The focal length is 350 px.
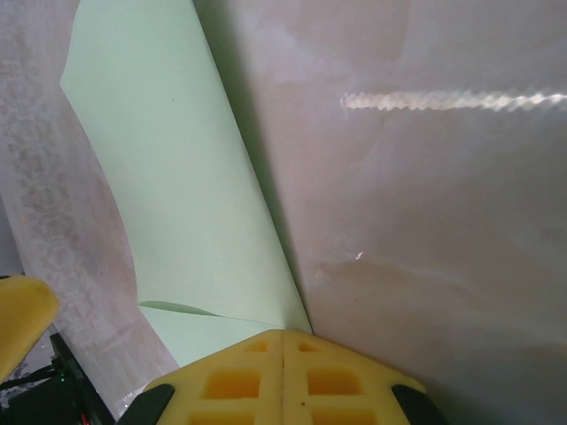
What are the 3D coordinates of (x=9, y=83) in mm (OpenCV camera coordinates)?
(-207, -100, 259)

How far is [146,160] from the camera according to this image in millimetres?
119

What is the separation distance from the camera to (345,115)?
0.205 ft

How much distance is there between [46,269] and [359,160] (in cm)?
41.7

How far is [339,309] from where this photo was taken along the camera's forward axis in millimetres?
76

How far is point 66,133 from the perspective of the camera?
188 millimetres

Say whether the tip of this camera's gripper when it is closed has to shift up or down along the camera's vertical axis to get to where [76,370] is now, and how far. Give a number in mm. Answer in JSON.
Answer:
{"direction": "down", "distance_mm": 133}

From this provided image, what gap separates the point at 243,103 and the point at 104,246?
5.77 inches

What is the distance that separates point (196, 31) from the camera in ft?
0.270

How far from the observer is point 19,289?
0.164 m

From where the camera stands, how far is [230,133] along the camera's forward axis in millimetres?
84

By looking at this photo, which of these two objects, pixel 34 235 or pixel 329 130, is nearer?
pixel 329 130

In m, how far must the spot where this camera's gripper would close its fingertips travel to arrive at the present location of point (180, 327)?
0.065

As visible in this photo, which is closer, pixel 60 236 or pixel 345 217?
pixel 345 217

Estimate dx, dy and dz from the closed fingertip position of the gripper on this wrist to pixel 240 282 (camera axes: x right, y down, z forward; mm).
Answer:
(-13, -17, 6)

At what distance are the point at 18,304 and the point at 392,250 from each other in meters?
0.177

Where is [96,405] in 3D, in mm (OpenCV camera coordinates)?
(-191, 193, 350)

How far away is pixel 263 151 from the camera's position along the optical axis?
8.0 cm

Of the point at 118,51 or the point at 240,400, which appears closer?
the point at 240,400

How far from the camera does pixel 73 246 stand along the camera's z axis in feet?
0.811

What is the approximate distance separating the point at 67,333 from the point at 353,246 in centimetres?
41.6

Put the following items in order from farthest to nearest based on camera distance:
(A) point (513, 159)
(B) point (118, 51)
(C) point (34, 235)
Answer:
1. (C) point (34, 235)
2. (B) point (118, 51)
3. (A) point (513, 159)

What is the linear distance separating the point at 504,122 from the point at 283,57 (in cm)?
4.2

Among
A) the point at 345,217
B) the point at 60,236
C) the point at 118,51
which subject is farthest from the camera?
the point at 60,236

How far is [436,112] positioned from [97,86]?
13.2 centimetres

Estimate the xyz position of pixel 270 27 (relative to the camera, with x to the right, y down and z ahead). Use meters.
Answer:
(-0.003, -0.038, 0.069)

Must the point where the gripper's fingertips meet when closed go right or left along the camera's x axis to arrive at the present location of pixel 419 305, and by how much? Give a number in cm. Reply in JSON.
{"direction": "right", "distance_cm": 2.3}
